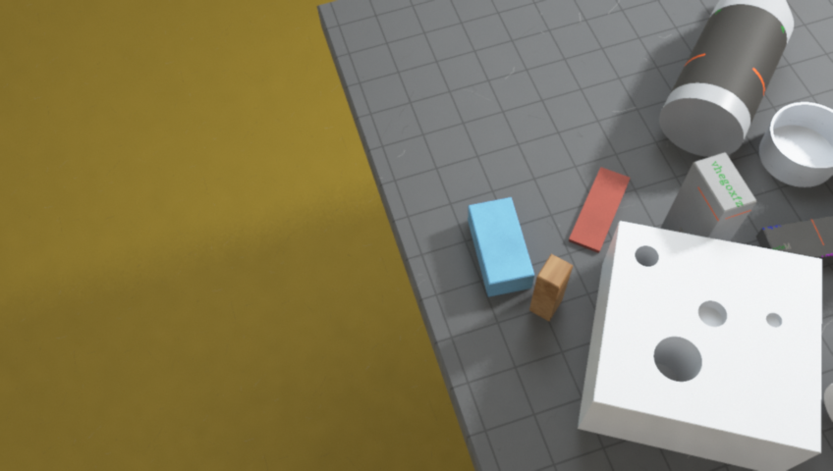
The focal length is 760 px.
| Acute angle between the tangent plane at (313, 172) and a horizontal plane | 0° |
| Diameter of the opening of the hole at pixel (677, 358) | 0.03 metres |
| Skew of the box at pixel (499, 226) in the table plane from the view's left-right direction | 79° |
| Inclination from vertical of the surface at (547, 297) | 0° |
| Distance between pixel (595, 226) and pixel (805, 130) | 0.19 metres |
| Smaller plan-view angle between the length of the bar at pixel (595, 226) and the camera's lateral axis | 64° |
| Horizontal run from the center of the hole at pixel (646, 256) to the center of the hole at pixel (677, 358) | 0.07 metres |
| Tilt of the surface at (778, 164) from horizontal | 87° |
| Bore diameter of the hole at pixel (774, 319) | 0.01 metres |
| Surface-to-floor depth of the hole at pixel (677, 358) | 0.05 metres |
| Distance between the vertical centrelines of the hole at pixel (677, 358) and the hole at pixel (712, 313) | 0.04 metres |
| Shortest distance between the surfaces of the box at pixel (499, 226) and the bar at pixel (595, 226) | 0.04 metres |
